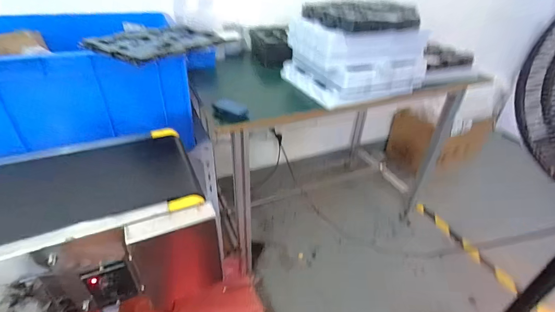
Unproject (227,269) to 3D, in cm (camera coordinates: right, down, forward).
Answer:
(-19.1, 43.1, 113.1)

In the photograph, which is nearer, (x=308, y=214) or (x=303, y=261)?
(x=303, y=261)

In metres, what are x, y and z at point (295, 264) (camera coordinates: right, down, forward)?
(0.075, 0.451, 1.232)

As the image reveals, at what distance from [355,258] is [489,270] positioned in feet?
1.734

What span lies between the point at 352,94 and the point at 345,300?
2.638 feet

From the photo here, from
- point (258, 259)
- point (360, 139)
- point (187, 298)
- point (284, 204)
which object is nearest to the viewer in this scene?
point (187, 298)

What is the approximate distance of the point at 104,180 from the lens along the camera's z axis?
0.883m

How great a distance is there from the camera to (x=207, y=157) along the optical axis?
2.996ft

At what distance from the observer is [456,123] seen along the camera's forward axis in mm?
1508

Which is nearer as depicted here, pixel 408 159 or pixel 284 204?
pixel 284 204

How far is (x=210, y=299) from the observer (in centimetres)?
105.8

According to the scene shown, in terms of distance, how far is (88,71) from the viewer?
0.632 m

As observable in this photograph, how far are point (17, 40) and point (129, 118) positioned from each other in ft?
1.510

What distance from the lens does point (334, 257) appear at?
1.301 m

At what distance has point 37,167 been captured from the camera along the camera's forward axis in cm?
74.0

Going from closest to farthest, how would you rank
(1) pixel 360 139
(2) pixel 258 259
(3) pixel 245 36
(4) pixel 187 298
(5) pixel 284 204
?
(4) pixel 187 298 → (3) pixel 245 36 → (2) pixel 258 259 → (5) pixel 284 204 → (1) pixel 360 139

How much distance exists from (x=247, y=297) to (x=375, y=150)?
1.116 meters

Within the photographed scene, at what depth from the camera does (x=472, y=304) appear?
1.092 meters

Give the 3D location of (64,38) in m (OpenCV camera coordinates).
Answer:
(-0.651, -0.359, 0.908)

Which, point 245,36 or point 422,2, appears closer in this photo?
point 245,36

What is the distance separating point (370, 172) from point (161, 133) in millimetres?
1199

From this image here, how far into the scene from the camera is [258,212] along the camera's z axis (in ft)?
4.666

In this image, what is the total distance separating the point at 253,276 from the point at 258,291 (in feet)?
0.186
